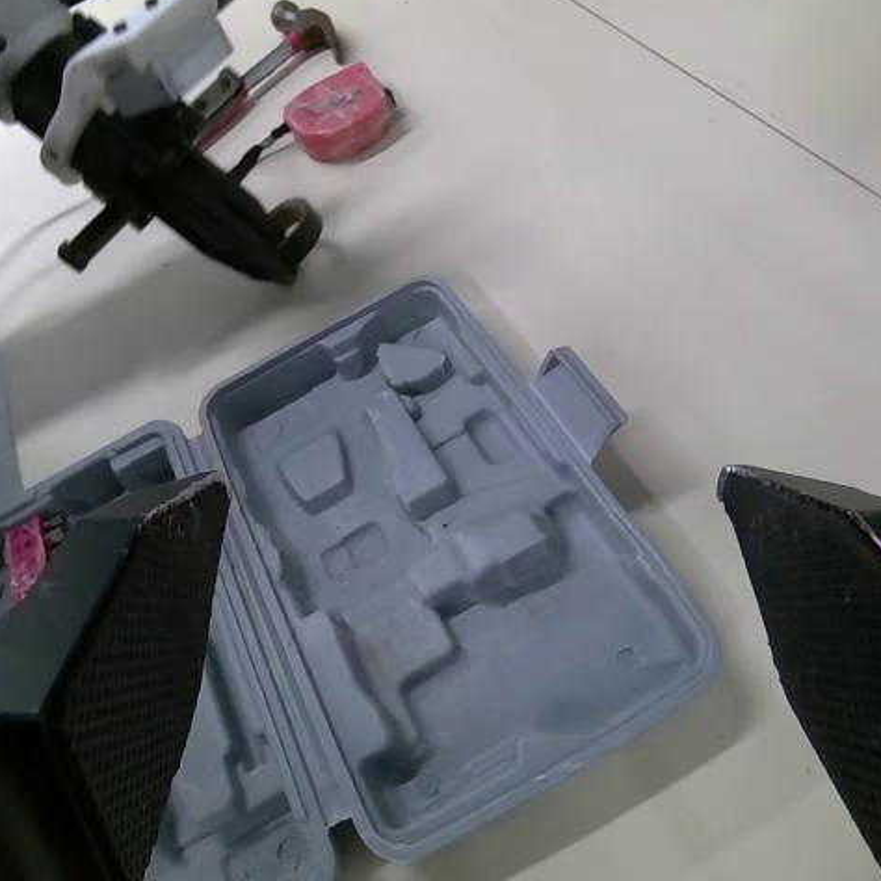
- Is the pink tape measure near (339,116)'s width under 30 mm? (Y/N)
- N
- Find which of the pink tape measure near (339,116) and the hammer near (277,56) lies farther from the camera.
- the hammer
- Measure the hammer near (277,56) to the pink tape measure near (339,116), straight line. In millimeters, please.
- 106 mm
